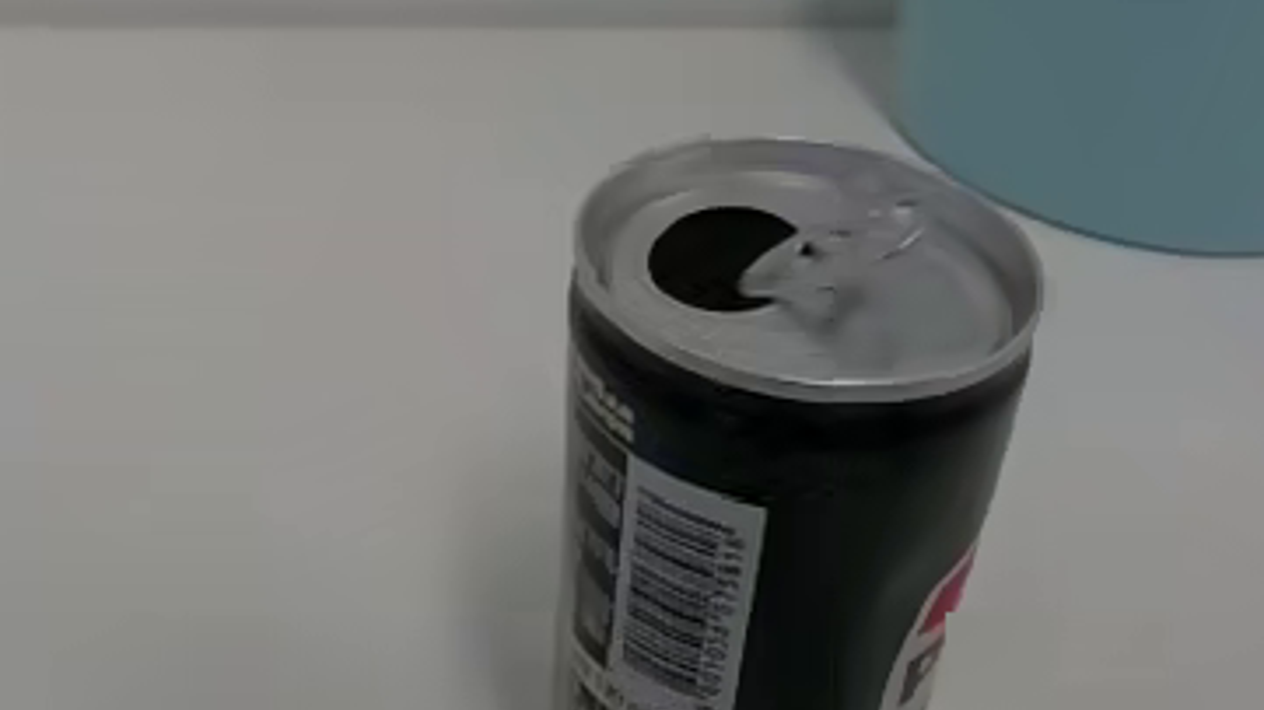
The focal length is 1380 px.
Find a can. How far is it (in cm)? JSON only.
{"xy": [768, 561], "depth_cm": 14.6}
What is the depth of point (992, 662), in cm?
24.3
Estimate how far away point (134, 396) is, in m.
0.29
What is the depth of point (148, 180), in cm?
36.3
